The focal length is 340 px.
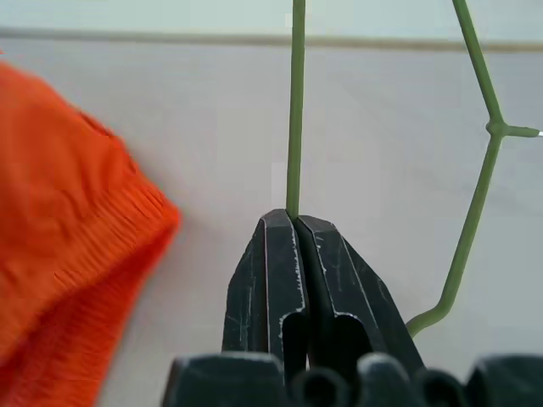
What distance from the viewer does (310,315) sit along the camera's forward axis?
2.54 inches

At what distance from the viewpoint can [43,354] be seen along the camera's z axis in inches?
5.01

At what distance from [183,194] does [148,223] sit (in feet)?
0.11

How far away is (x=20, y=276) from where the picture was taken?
13.2 cm

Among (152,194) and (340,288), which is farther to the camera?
(152,194)

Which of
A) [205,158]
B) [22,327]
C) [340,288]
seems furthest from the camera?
[205,158]

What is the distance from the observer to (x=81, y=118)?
15.8 centimetres

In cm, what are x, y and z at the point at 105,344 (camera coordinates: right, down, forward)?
(-6.7, 6.0, 13.8)

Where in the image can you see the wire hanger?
(296, 102)

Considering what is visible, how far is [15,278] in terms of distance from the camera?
0.432 feet

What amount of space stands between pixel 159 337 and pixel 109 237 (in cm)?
4.9

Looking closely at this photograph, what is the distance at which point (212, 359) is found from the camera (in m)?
0.05

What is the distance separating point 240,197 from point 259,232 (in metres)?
0.10

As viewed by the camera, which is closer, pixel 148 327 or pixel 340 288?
pixel 340 288

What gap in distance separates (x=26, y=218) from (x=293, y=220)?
11.9cm

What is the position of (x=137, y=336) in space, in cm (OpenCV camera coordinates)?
(-5.7, 5.9, 14.7)

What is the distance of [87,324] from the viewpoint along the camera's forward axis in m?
0.14

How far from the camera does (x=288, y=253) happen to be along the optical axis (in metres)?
0.07
